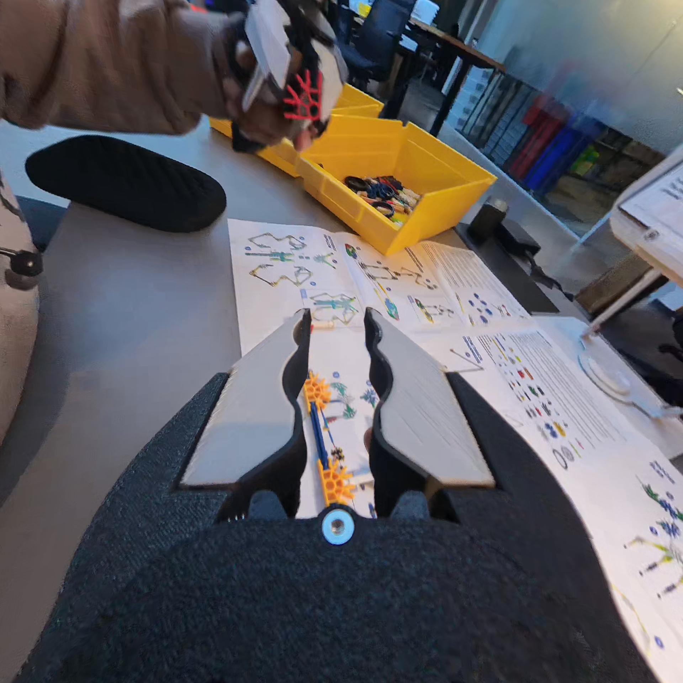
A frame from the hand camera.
What is the distance between the camera and point <645, 406>, in centimetres? Roughly is fine. Format: JSON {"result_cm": 39}
Tell me the distance between the camera and point <658, 4>. Measure in centimetres. Roughly is fine. Format: JSON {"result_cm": 290}
what is distance of point <212, 36> to the camera
Measure in centimetres. Roughly is fine. Format: JSON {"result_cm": 24}
what's the real distance point <63, 237> to point <62, 198>
Measure in centimetres. Roughly is fine. Format: JSON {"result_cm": 7}
Estimate depth: point <555, 105>. Measure in centimetres. Roughly is fine. Format: JSON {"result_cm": 386}
How far is point <584, 599> from me, looking through this camera, in centimetres? Roughly is fine. Format: JSON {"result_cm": 5}
